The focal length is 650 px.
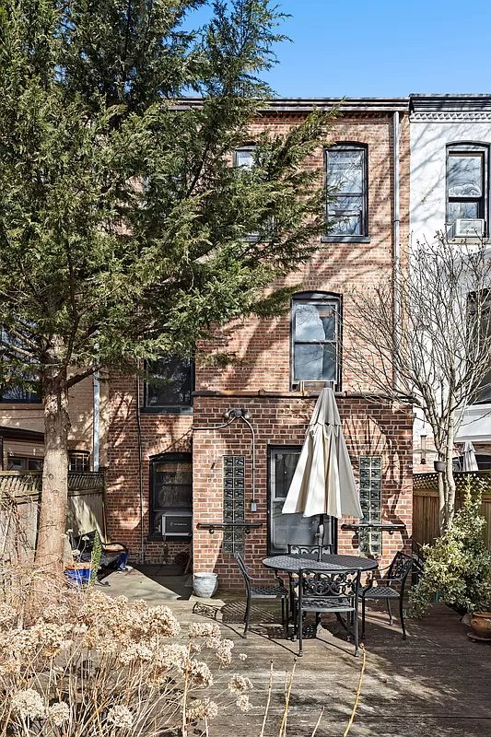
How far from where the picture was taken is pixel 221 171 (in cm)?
842

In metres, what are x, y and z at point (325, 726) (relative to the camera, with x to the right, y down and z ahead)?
(0.64, 2.86, 5.18)

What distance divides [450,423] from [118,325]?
508cm

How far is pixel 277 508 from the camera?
10500 mm

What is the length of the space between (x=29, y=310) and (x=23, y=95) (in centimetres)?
225

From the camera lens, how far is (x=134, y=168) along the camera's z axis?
7789 millimetres

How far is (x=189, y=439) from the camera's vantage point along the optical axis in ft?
45.0

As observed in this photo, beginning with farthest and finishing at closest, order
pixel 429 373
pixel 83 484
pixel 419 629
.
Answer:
pixel 83 484
pixel 429 373
pixel 419 629

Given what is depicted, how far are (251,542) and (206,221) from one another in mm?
5052

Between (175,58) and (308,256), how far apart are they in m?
3.23

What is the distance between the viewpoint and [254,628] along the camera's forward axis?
809 centimetres

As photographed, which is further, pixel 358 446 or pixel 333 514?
pixel 358 446

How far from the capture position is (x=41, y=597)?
5.75 m

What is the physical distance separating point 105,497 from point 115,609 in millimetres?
9993

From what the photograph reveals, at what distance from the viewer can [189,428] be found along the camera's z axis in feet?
45.3

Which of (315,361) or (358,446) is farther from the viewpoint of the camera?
(315,361)

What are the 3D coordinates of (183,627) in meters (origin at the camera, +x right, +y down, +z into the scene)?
(-0.77, 3.22, 8.03)

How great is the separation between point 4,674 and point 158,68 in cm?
766

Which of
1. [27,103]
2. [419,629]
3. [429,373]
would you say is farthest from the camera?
[429,373]

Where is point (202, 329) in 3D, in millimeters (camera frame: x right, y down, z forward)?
(-629, -569, 9391)

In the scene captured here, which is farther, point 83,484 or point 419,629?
point 83,484

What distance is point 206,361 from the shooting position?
368 inches

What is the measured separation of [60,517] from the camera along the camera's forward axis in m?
8.83
